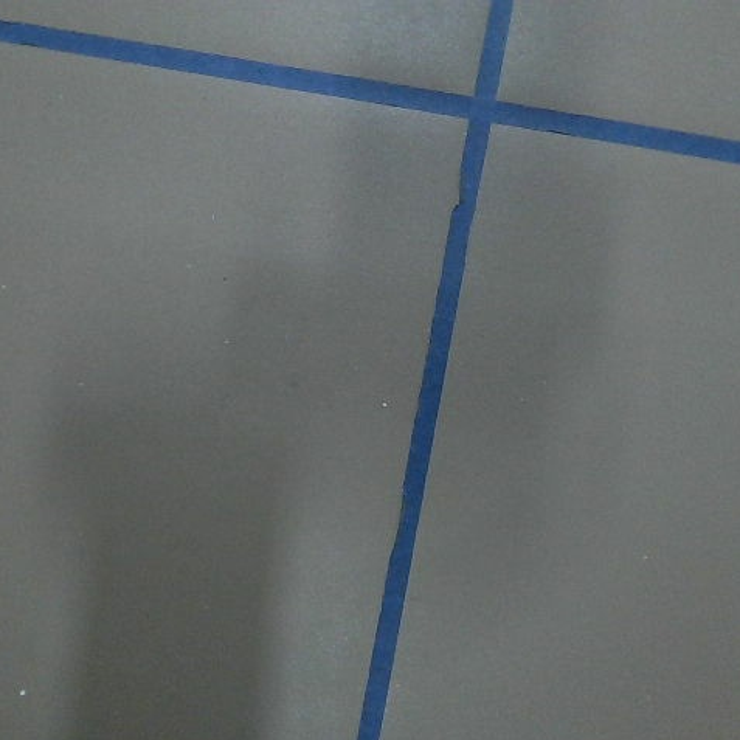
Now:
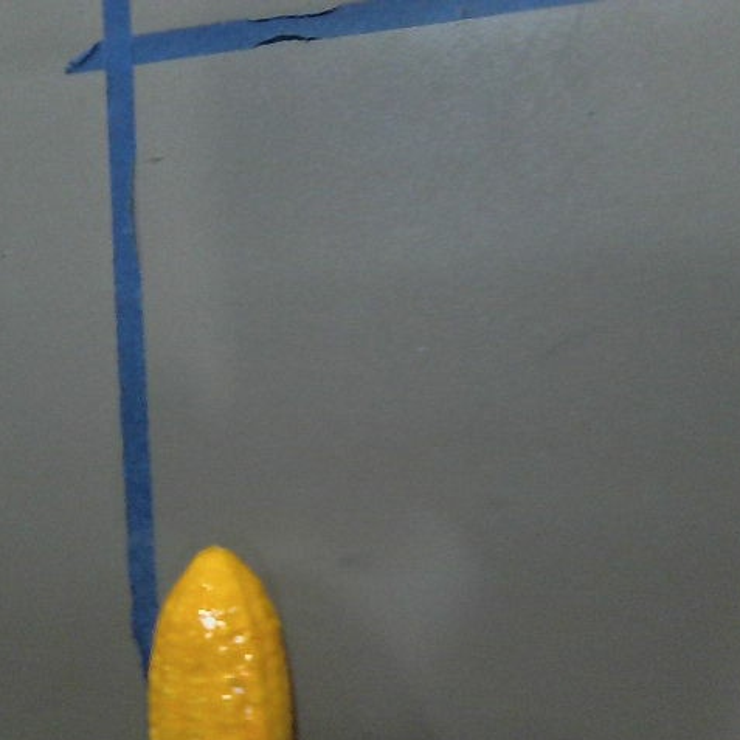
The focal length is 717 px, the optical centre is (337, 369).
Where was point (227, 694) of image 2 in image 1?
out of view
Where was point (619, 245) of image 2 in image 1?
out of view
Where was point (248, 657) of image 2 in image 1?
out of view
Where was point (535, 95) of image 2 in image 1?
out of view
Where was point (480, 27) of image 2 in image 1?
out of view
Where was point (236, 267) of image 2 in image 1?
out of view
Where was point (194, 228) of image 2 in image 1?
out of view
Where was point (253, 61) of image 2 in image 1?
out of view
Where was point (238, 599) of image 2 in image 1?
out of view
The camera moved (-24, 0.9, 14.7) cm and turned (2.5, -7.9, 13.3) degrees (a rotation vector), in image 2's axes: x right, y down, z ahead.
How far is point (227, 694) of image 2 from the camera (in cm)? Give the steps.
Same point in image 1: out of view, so can't triangulate
Depth ≈ 19.4 cm
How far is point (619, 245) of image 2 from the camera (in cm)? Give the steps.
Same point in image 1: out of view, so can't triangulate
Depth ≈ 21.5 cm
